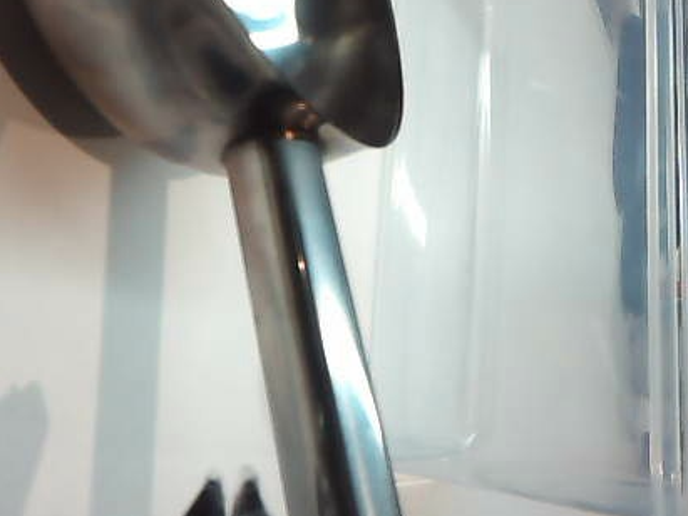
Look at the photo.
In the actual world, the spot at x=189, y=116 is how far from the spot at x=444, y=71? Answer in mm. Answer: Roughly 213 millimeters in a straight line.
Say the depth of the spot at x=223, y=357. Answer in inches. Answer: That's 8 inches.
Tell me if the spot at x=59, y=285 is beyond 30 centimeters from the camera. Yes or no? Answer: no
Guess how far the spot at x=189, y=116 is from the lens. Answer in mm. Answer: Estimated at 134 millimeters.
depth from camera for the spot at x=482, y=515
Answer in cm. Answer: About 42 centimeters.
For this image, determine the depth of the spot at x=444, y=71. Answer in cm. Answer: 33 centimeters.
